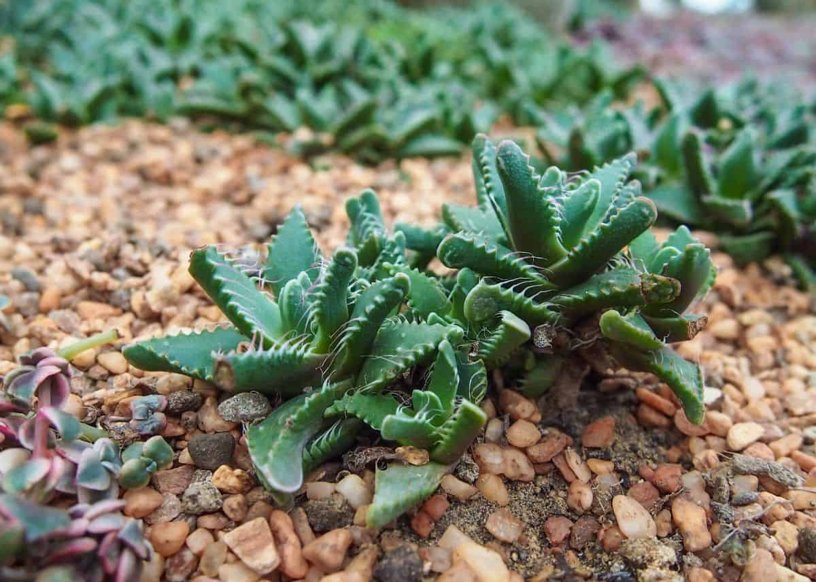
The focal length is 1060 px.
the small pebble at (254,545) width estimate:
0.011 m.
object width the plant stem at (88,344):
0.003 m.
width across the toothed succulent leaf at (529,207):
0.011 m.
